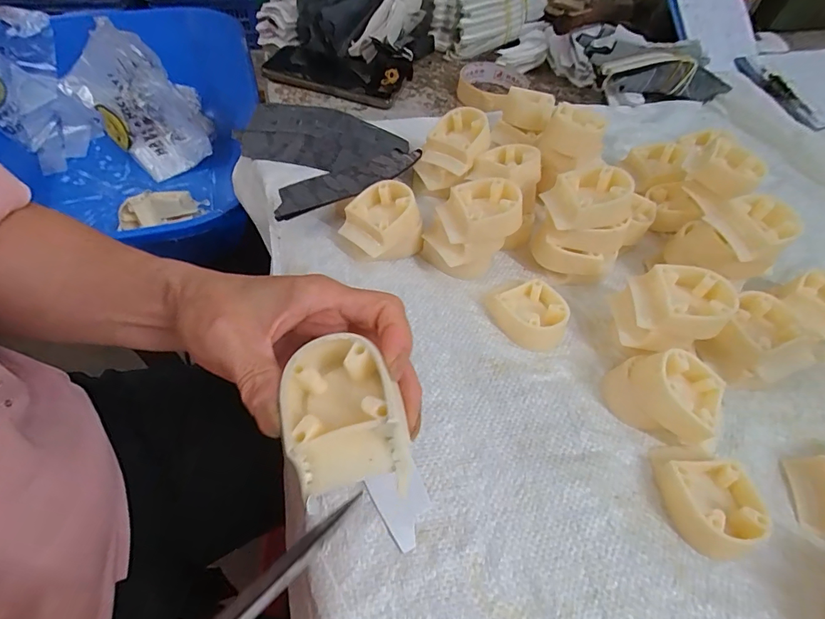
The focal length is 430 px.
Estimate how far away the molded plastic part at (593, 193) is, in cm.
32.7
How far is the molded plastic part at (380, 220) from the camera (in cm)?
34.7
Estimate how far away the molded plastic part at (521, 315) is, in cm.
32.2
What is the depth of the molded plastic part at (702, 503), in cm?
25.4
